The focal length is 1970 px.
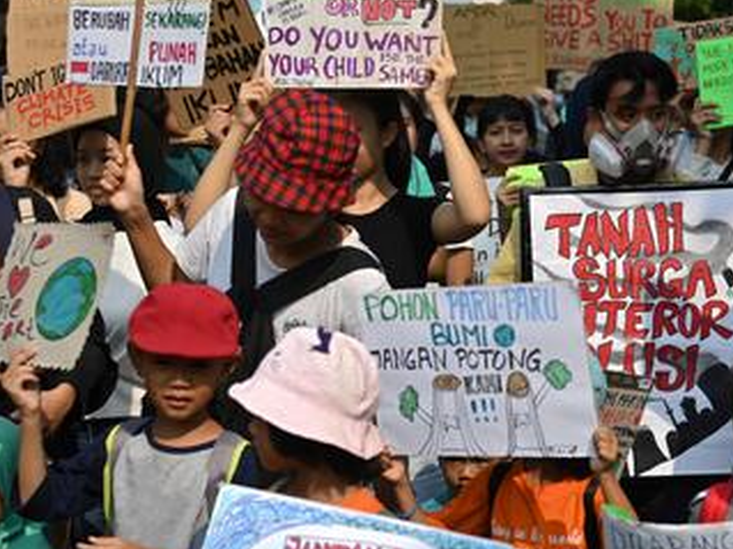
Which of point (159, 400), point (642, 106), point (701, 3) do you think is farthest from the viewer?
point (701, 3)

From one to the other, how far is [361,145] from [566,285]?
923 mm

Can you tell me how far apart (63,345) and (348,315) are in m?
0.69

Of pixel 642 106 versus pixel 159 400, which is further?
pixel 642 106

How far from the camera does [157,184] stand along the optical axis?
7468 mm

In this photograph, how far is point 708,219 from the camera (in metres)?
5.43

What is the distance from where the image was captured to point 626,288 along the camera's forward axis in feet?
17.9

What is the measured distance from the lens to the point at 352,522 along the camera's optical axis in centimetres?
399

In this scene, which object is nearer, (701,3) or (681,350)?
(681,350)

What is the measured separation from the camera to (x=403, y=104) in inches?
241

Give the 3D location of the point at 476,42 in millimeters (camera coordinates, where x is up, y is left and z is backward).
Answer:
(1225, -583, -10405)

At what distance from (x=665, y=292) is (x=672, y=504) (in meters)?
0.58

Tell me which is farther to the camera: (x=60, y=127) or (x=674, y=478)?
(x=60, y=127)

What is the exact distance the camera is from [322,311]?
190 inches

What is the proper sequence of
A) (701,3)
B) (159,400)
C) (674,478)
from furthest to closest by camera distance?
1. (701,3)
2. (674,478)
3. (159,400)

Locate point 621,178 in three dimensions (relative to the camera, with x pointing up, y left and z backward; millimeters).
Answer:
(285, -752, -5799)

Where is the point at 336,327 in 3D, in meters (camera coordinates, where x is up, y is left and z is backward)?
(-0.13, 0.07, -4.83)

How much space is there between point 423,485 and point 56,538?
1.28 metres

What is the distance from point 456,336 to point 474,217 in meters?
0.50

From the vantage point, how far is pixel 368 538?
13.1 feet

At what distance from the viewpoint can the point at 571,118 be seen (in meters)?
7.50

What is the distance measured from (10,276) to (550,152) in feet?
16.8

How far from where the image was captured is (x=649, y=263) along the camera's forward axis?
17.9 ft
